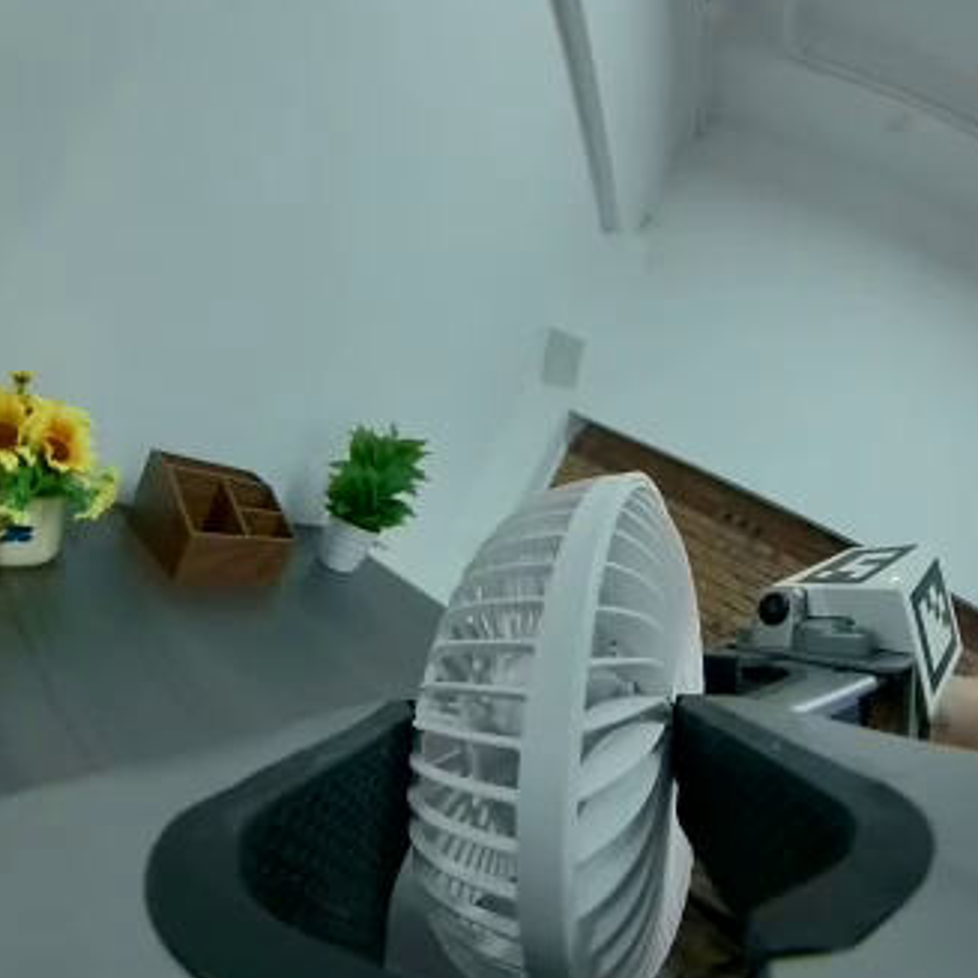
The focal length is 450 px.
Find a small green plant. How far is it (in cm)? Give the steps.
Pixel: (375, 483)
Edge pixels: (359, 524), (395, 429)
Apparent span = sqrt((395 - 359)^2 + (524 - 429)^2) = 102 px
True span: about 19.3 cm
Depth = focal length * true span / apparent span = 450 * 19.3 / 102 = 85.1 cm
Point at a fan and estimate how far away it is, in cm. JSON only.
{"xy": [548, 844], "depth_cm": 5.5}
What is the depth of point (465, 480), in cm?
156.2
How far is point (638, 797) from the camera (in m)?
0.076
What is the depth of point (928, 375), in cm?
137.3
